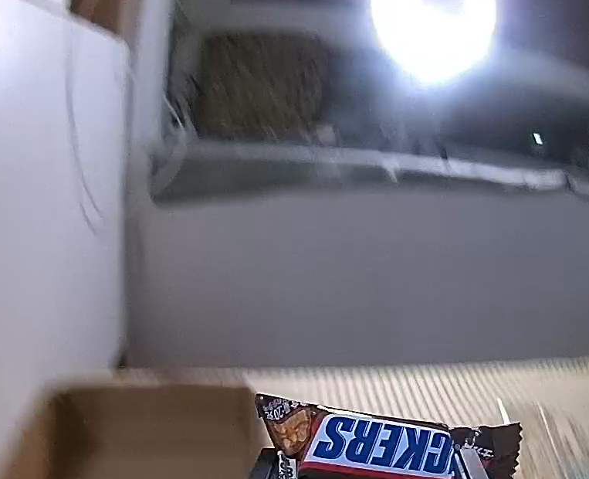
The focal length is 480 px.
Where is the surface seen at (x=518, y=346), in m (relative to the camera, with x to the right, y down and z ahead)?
(0.502, 0.229, 0.967)

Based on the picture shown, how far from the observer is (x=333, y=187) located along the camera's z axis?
0.840 metres

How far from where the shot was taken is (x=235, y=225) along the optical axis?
841mm

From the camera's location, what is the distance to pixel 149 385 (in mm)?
335

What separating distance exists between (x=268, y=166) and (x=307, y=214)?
11.1 cm

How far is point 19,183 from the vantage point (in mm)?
402

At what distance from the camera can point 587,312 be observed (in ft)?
3.165

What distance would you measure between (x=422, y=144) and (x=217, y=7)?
0.824m

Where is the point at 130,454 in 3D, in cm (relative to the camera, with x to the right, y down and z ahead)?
(-13.4, 16.0, 33.1)

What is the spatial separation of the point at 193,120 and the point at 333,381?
3.798 ft

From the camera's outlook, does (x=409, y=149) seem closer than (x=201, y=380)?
No

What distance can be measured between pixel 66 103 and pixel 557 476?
1.998 ft

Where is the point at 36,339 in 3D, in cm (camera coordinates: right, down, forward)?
(-27.3, 8.8, 43.9)

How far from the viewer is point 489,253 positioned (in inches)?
35.42

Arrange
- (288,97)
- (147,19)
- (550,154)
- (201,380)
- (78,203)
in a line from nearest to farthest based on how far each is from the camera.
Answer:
(201,380)
(78,203)
(147,19)
(288,97)
(550,154)

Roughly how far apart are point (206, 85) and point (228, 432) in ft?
4.123

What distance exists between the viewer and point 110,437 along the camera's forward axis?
0.335 metres

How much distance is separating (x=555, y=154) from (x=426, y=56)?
42.27 inches

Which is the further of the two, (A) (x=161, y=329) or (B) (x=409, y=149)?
(B) (x=409, y=149)

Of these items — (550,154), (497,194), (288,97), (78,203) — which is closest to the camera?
(78,203)

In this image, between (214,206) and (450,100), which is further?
(450,100)

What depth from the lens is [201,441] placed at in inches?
13.45

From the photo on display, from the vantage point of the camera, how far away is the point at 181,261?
2.777 feet
